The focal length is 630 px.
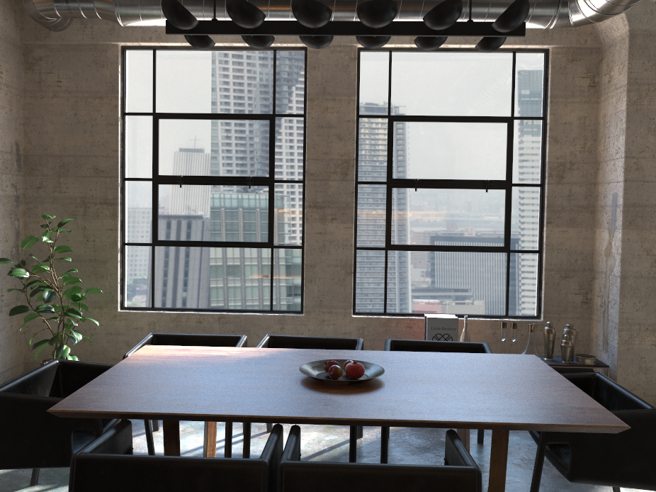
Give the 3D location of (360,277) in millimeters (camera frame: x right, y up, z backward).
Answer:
(308, -301, -6012)

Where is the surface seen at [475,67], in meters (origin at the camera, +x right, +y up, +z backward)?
(1.38, 1.67, -5.87)

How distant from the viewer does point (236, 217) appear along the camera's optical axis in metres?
6.02

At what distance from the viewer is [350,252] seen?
5930 mm

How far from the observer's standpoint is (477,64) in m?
5.87

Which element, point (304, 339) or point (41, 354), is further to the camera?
point (41, 354)

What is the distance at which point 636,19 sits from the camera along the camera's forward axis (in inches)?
203

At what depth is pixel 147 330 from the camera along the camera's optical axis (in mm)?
6024

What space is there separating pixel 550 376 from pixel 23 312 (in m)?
4.39

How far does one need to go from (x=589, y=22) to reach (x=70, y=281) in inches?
193

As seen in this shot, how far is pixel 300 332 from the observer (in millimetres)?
5985

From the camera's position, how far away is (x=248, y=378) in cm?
319

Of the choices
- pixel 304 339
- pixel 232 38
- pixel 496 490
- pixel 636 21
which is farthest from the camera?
pixel 232 38

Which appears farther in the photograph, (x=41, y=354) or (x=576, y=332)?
(x=41, y=354)

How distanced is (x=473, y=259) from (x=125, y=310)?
133 inches

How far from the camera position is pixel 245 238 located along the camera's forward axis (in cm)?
603

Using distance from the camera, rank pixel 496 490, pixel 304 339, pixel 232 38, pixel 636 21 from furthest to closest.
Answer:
pixel 232 38, pixel 636 21, pixel 304 339, pixel 496 490

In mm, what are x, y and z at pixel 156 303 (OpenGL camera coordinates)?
(-1666, -553, -6084)

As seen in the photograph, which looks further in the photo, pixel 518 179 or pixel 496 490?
pixel 518 179

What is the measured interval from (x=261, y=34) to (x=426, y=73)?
3.06 meters

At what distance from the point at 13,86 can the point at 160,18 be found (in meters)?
1.64

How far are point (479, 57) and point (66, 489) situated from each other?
15.9 feet

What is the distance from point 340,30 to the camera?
10.3 feet
